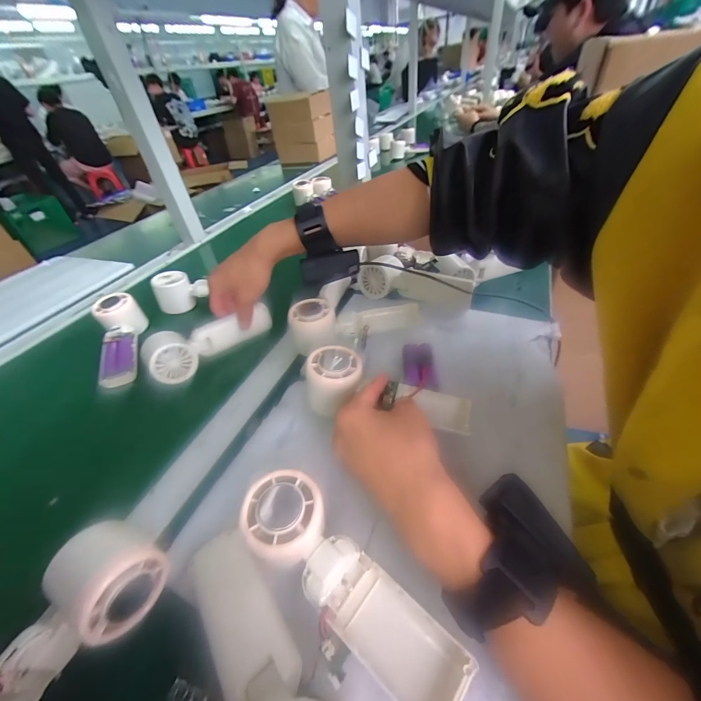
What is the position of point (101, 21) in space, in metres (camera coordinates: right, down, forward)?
(-0.395, -0.522, 0.504)

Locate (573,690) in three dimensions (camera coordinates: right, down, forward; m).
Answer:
(0.107, 0.163, 0.153)

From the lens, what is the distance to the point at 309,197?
2.782ft

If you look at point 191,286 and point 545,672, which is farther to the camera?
point 191,286

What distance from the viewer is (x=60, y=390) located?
54.2 cm

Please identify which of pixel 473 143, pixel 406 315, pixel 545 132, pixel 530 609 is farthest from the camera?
pixel 406 315

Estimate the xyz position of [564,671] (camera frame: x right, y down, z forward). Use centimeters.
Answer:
(10.6, 15.9, 15.8)

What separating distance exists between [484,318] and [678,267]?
0.702 ft

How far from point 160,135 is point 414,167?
0.58 meters

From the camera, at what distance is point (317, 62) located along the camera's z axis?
1.60 m

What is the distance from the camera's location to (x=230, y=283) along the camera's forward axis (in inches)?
15.60

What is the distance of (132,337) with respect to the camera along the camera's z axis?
460 millimetres

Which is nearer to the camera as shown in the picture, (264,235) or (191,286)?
(264,235)

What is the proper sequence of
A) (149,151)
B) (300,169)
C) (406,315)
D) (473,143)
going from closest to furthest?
(473,143) → (406,315) → (149,151) → (300,169)

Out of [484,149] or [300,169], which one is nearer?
[484,149]

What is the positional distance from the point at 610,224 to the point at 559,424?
0.554 ft

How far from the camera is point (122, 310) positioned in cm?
47.5

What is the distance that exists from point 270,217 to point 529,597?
1.00 meters

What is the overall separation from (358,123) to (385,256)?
0.19 metres

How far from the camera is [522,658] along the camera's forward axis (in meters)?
0.17

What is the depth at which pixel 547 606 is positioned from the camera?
16.0 centimetres

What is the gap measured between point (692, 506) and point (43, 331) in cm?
82.9

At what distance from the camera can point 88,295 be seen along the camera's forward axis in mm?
598
